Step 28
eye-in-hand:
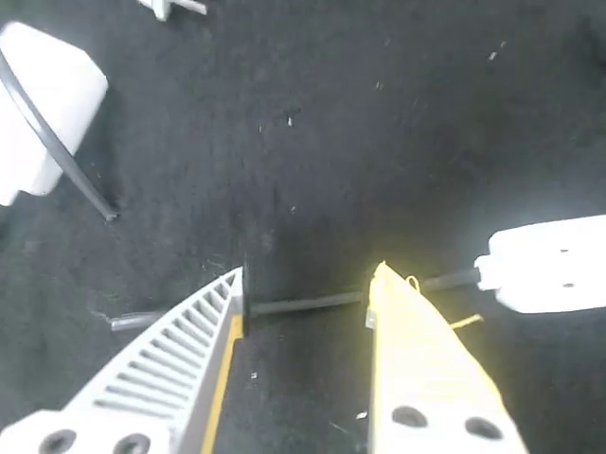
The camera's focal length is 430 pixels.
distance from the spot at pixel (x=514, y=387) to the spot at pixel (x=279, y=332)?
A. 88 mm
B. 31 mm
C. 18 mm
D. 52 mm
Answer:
A.
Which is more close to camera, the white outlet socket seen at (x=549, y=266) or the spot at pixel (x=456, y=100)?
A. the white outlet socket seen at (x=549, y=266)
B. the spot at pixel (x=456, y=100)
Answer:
A.
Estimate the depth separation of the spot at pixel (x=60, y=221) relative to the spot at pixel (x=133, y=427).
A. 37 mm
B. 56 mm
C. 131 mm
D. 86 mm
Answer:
D.
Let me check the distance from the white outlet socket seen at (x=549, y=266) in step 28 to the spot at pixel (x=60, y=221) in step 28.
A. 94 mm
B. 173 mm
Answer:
B.
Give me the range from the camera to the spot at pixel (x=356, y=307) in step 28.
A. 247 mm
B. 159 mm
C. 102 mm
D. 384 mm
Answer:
B.
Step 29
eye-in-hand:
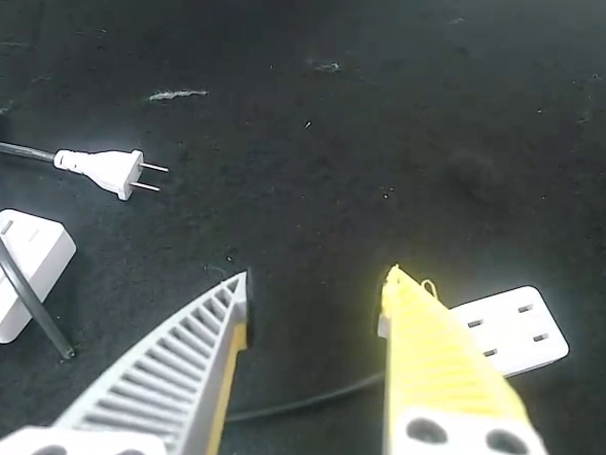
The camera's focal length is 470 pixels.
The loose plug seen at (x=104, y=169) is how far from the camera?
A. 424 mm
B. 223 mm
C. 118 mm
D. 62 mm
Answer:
B.
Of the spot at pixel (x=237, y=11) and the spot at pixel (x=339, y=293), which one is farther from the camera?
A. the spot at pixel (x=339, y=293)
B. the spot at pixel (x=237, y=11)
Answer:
B.
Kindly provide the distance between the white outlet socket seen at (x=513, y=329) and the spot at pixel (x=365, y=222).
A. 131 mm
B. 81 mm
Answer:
B.
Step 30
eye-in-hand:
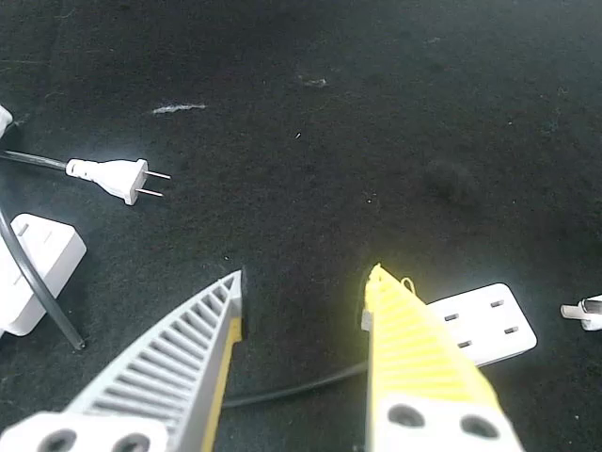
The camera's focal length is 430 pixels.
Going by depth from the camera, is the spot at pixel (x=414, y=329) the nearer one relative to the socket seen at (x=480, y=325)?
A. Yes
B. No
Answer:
A.
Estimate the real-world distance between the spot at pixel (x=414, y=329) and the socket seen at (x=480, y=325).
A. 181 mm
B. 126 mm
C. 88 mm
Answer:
C.
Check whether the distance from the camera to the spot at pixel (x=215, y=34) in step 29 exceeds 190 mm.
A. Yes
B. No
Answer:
A.
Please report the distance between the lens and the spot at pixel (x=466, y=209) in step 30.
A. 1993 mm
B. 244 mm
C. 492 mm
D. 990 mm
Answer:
B.
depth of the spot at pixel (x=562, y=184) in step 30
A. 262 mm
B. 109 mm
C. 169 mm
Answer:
A.
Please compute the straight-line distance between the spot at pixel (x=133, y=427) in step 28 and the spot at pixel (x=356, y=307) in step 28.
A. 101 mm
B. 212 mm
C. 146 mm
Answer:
A.
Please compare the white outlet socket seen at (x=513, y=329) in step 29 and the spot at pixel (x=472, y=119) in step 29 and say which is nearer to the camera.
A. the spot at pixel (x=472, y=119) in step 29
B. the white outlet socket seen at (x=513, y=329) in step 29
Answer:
B.
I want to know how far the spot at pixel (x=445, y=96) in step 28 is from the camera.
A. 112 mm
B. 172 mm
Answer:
B.
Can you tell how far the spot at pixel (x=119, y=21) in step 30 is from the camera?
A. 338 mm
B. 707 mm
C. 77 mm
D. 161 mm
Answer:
A.
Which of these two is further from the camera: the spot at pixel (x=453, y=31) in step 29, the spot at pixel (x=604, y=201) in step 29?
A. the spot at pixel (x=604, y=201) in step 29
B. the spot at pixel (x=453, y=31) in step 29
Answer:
B.
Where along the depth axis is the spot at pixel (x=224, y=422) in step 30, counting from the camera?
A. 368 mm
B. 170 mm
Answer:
B.
